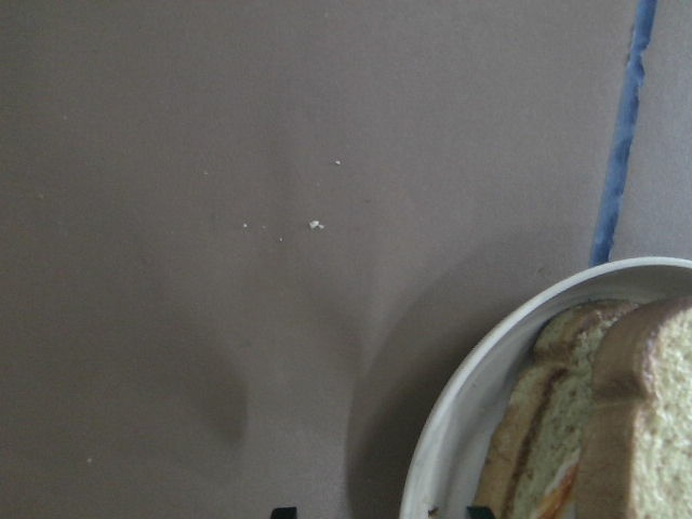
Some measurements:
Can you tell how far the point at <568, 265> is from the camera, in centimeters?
~21 centimeters

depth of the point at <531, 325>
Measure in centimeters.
~19 centimeters

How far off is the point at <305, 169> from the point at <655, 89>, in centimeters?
~16 centimeters

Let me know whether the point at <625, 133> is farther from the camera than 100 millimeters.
Yes

